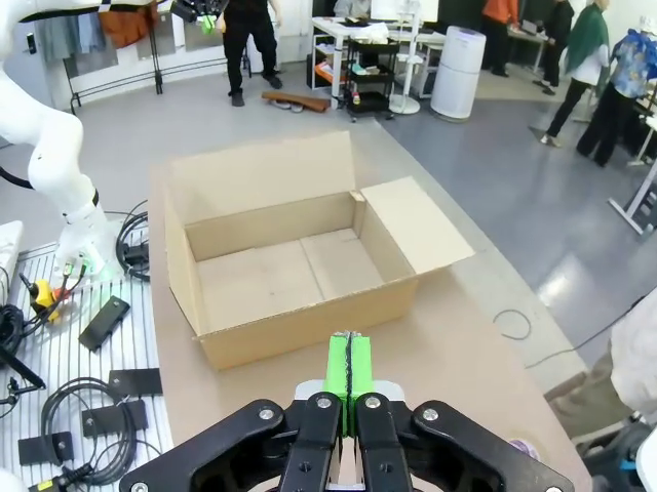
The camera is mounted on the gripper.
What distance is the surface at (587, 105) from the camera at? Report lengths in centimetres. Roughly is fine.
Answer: 386
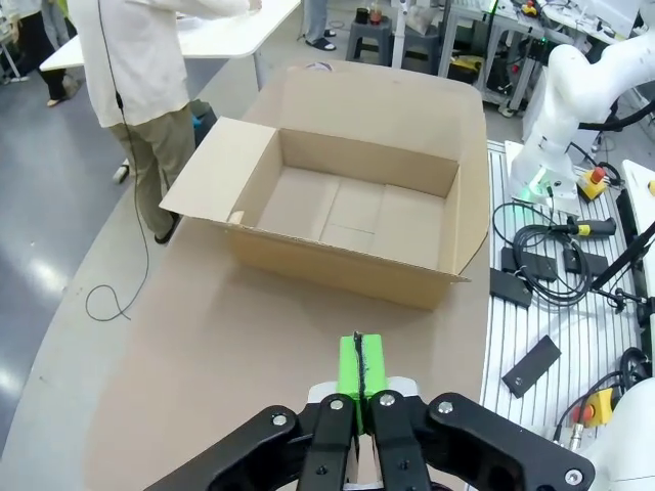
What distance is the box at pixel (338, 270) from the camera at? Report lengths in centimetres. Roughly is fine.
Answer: 57
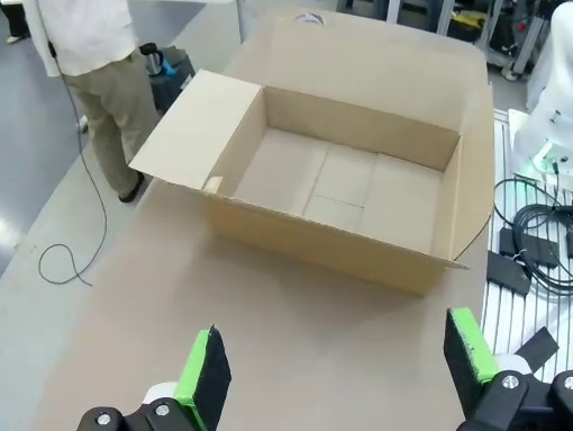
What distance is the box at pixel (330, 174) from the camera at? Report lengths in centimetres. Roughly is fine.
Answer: 71
